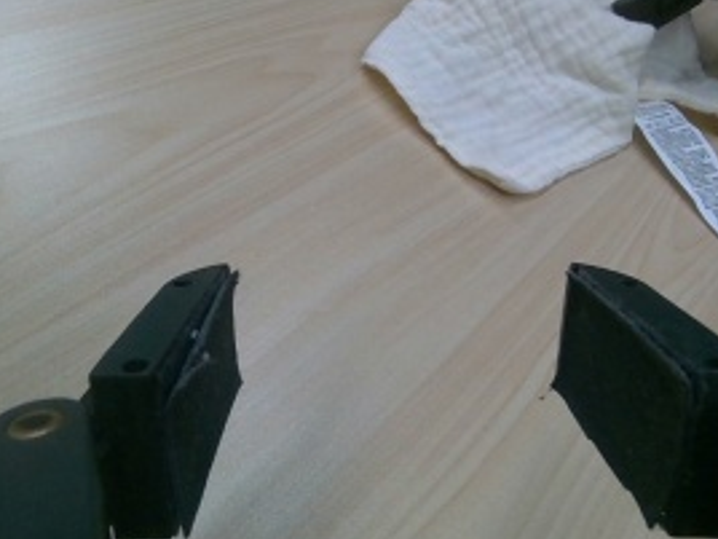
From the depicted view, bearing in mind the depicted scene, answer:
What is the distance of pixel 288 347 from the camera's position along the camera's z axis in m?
0.176

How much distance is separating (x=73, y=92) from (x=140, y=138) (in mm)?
35

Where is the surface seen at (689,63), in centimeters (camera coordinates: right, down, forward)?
(19.7, -12.3, 34.9)

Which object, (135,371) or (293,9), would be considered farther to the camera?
(293,9)

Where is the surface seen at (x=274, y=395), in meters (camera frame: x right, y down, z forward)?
(-0.024, 0.036, 0.165)

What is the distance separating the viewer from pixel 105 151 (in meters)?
0.206

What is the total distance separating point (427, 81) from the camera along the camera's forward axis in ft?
0.900

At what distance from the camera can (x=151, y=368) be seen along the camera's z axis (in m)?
0.067

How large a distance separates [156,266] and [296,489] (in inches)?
3.18

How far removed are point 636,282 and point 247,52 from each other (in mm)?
220

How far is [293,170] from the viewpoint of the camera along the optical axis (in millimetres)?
224

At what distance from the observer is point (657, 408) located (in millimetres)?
74

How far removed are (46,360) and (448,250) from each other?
0.137 metres

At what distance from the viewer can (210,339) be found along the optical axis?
8.4 centimetres

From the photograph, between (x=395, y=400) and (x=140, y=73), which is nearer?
(x=395, y=400)

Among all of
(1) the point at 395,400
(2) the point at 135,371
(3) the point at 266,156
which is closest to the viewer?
(2) the point at 135,371

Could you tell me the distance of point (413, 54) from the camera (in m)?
0.282

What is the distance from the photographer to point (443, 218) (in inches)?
8.96

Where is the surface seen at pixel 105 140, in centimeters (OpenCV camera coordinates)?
(-9.2, -4.7, 20.9)

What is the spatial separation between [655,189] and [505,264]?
0.107 m

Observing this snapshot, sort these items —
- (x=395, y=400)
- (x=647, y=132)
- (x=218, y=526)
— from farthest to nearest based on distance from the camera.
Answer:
(x=647, y=132) > (x=395, y=400) > (x=218, y=526)

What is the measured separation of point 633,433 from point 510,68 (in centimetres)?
25.1

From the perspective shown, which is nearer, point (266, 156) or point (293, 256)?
point (293, 256)
